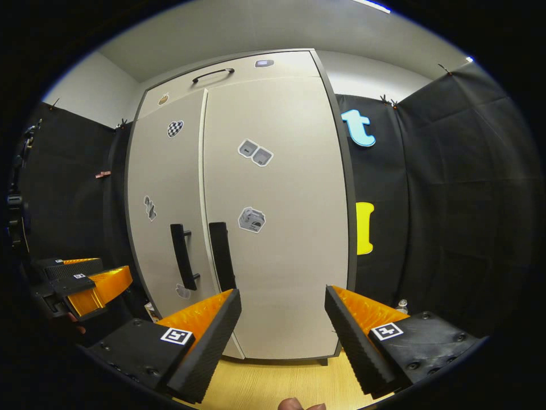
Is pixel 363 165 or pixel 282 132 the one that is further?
pixel 363 165

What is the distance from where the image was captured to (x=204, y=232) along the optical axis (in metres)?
0.340

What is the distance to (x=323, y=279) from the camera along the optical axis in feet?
1.045

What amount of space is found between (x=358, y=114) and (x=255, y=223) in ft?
3.544

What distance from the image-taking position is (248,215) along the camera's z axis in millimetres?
329

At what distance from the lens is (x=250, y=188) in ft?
1.072

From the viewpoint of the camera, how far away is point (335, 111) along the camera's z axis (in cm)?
30.8

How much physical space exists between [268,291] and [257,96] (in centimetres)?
45.9

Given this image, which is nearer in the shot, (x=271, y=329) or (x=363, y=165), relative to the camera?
(x=271, y=329)

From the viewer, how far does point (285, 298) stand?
0.328m

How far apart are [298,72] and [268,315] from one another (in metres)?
0.635

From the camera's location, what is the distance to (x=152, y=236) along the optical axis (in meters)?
0.365

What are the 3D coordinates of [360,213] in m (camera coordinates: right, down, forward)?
(0.491, 0.051, 0.939)

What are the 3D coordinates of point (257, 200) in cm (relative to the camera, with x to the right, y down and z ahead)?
(-2.8, -1.0, 32.6)

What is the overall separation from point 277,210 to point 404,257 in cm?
109.0

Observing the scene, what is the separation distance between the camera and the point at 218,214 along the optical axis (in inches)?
13.19

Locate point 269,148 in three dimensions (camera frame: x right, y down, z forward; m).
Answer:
(-0.007, -0.117, 0.321)

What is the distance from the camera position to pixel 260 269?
12.98 inches

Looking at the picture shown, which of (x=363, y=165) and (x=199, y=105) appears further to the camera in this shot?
(x=363, y=165)

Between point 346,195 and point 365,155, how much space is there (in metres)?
0.802

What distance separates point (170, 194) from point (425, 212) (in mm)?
1166
